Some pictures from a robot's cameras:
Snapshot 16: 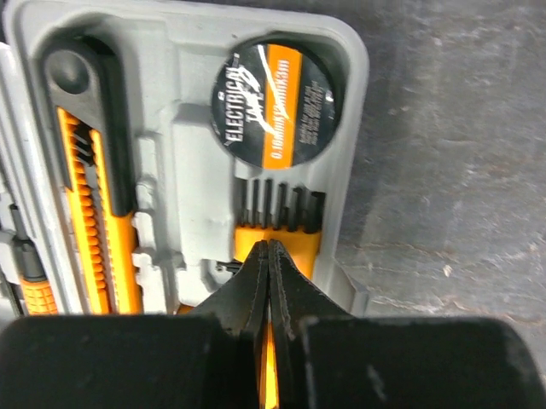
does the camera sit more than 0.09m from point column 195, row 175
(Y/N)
Y

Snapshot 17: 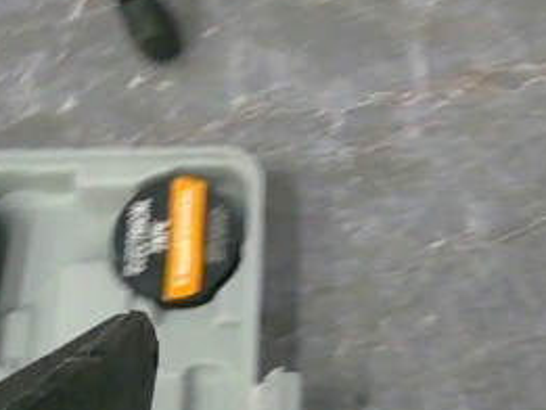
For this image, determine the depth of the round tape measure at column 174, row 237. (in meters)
0.300m

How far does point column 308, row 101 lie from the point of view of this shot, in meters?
0.338m

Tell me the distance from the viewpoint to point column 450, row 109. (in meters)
0.328m

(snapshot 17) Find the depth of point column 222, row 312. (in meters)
0.292m

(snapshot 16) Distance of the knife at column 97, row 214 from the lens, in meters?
0.156m

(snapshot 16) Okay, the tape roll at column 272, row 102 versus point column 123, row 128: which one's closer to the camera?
the tape roll at column 272, row 102

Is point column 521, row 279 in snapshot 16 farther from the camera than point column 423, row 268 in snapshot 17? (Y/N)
N

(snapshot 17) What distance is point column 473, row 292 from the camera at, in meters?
0.298m

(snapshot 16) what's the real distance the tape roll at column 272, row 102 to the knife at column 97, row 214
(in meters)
0.091m

